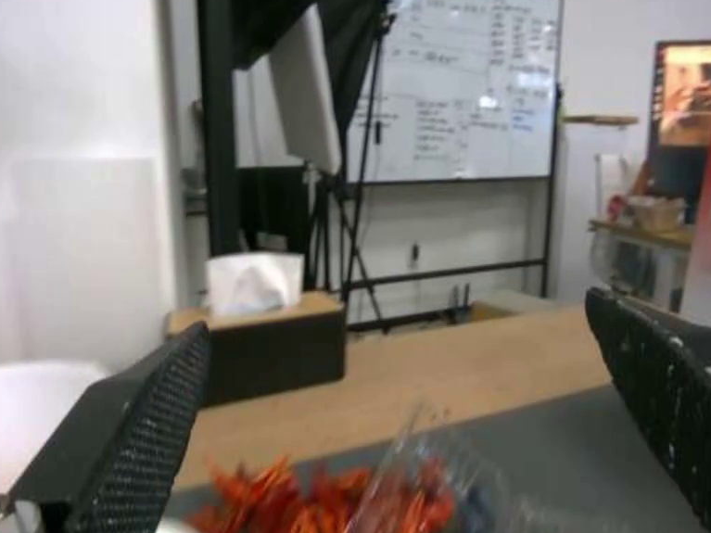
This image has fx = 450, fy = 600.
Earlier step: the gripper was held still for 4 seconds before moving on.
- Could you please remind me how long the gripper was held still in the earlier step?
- 4 seconds
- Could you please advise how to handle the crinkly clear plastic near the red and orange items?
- Pinch it gently and lift slowly.
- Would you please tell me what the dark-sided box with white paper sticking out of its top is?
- It is a tissue box.
- For the log: distance between the surface at (x=413, y=312) and the surface at (x=133, y=344) (mm)?
- Roughly 2500 mm
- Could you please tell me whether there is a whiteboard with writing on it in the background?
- Yes, there is a whiteboard with writing on it in the background.
- What's the z-distance of the surface at (x=340, y=330) from the camera (mm)?
- Roughly 603 mm
- depth of the surface at (x=413, y=312) relative to the spot seen at (x=321, y=527), how much more
(Unit: mm)
- Roughly 2644 mm
- Which is farther out, the surface at (x=215, y=283) or the surface at (x=294, y=234)?
- The surface at (x=294, y=234)
